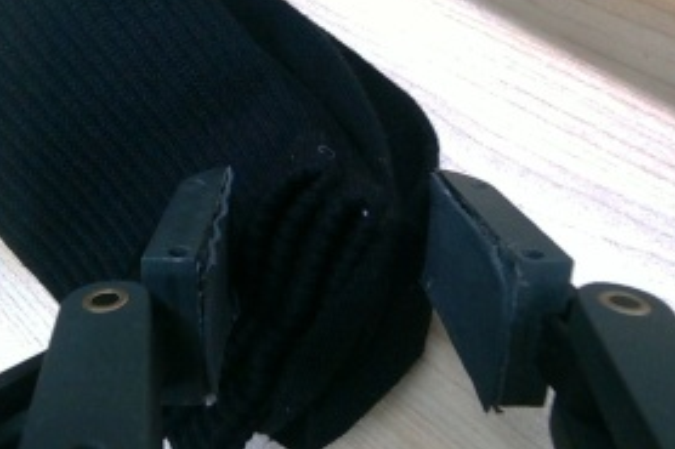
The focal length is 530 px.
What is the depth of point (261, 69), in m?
0.106
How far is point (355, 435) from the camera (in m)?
0.100
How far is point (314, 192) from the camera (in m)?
0.096
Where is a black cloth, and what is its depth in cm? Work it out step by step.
Position in the image: (88, 69)
Edge pixels: (25, 262), (286, 5)
Size in pixels = √((286 - 25)² + (262 - 5)²) = 366 px
Physical size ≈ 7.5 cm
Depth = focal length · physical size / size in pixels = 530 · 7.5 / 366 = 10.9 cm
